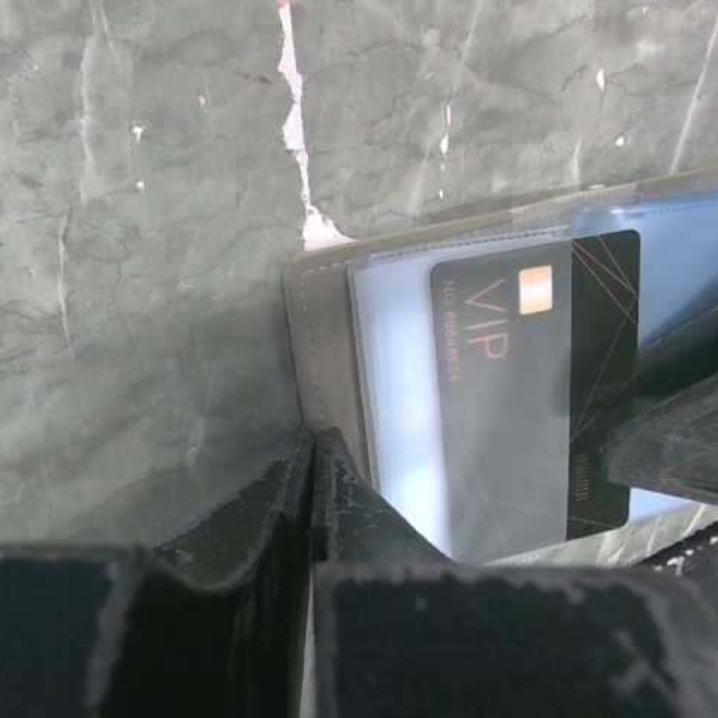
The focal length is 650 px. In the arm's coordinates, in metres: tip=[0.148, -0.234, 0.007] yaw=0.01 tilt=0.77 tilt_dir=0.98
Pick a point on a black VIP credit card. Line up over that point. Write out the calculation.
Black VIP credit card: pixel (536, 307)
Spot straight below the gripper: (309, 433)
Offset right in the picture: about 0.052 m
Offset up in the picture: about 0.029 m
Picture right, in the arm's axes = (cos(yaw), sin(yaw)) = (cos(0.01), sin(0.01)) = (1.000, 0.010)
Picture up, in the arm's axes = (-sin(yaw), cos(yaw)) = (-0.010, 1.000)
Move = offset right * picture right + offset up * picture up = 0.052 * (1.000, 0.010) + 0.029 * (-0.010, 1.000) = (0.052, 0.030) m
Goal = tip + move = (0.148, -0.234) + (0.052, 0.030) = (0.200, -0.204) m
Length of the move = sqrt(0.052^2 + 0.030^2) = 0.060 m
Lined up before the move (within 0.02 m)? 0.060 >= 0.02, so no
